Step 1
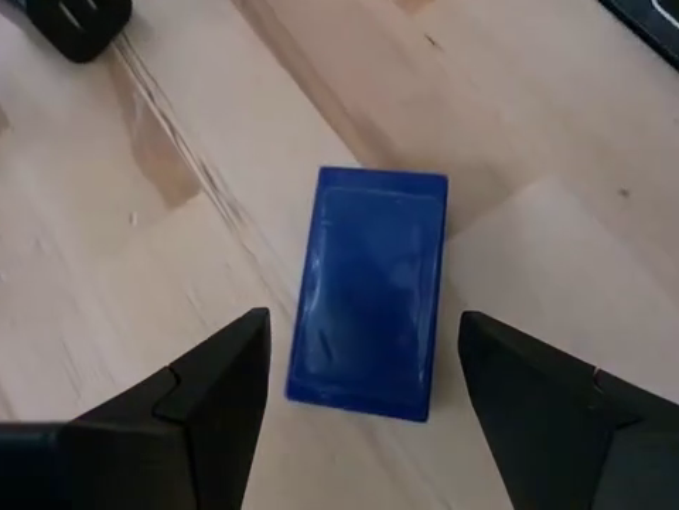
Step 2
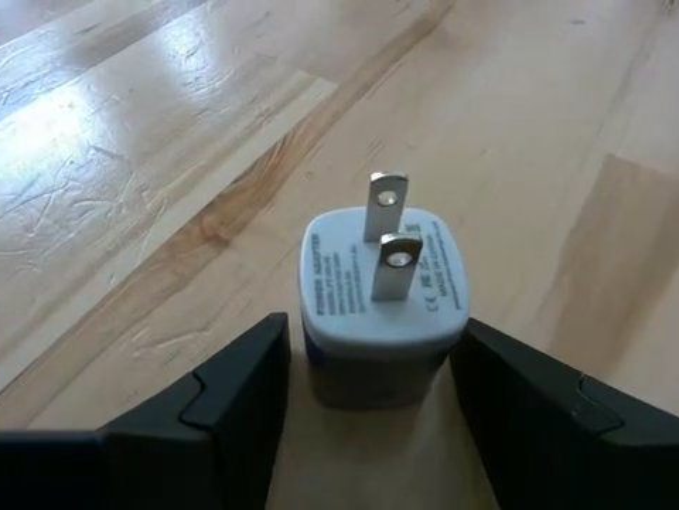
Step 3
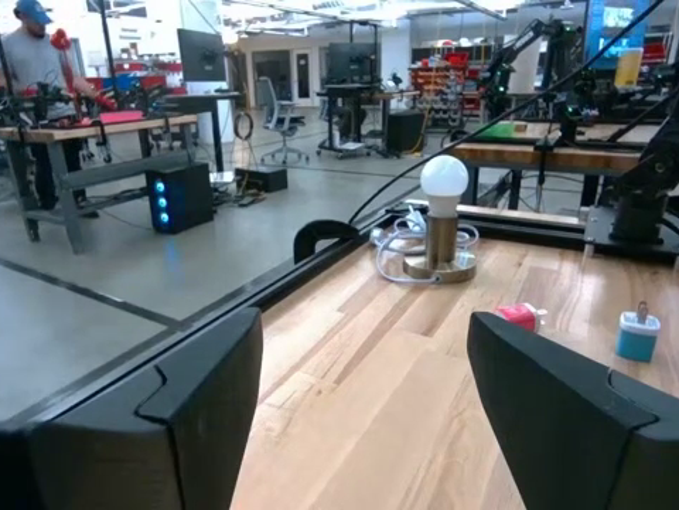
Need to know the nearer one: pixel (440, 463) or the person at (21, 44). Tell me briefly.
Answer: Pixel (440, 463) is nearer the lens.
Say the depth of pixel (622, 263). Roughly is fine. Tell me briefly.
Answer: Looks like 63cm.
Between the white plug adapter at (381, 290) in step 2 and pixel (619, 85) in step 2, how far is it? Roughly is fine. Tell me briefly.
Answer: Straight line: 17cm.
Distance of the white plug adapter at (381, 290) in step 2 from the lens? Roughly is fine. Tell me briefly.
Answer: Estimated at 7cm.
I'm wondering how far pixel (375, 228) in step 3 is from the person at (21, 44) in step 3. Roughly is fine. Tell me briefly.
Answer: roughly 312cm
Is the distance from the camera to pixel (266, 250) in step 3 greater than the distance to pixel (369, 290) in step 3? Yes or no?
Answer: yes
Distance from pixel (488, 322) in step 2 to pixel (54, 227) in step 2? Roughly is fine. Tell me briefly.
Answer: They're about 12cm apart.
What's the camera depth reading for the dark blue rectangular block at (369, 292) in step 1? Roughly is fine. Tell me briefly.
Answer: Somewhere near 11cm.
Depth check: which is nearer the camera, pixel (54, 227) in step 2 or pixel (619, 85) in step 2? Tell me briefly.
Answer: Pixel (54, 227) in step 2 is closest.
